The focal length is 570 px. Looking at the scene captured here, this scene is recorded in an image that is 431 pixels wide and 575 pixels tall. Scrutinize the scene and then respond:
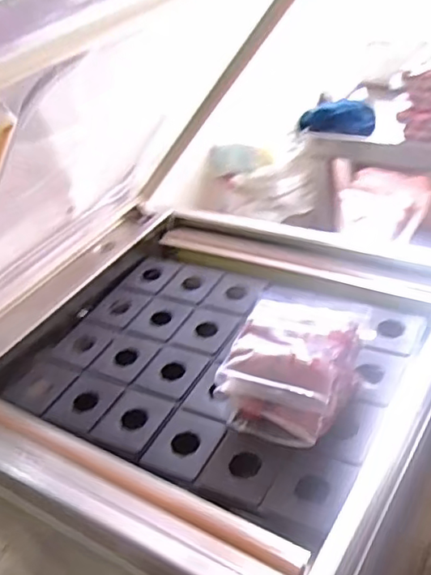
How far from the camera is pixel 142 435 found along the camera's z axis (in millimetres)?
695

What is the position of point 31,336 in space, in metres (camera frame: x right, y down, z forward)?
(-0.273, 0.075, 0.850)

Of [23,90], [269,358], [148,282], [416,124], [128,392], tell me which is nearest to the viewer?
[23,90]

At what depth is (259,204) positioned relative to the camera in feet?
5.662

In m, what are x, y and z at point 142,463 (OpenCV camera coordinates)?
(-0.088, 0.213, 0.669)

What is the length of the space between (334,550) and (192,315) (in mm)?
449

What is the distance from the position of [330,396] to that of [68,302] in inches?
18.97

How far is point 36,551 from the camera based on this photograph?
131.9cm

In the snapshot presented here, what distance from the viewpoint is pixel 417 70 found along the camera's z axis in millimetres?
1123

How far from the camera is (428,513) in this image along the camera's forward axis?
124.9 cm

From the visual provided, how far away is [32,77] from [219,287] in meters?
0.565

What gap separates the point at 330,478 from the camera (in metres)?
0.600

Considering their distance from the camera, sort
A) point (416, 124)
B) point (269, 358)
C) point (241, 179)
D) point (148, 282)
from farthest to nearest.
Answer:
point (241, 179) > point (416, 124) > point (148, 282) > point (269, 358)

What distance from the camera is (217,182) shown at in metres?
1.724

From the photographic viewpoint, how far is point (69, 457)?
69.1cm

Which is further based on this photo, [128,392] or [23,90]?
[128,392]

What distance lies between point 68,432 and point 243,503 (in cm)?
25.0

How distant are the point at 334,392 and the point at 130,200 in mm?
557

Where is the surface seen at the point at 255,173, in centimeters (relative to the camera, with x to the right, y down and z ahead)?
(11.7, -32.3, 167.3)

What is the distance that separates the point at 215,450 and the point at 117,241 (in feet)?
1.611

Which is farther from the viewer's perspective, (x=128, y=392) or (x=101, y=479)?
(x=128, y=392)

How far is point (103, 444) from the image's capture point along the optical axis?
696mm

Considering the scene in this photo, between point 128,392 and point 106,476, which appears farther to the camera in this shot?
point 128,392
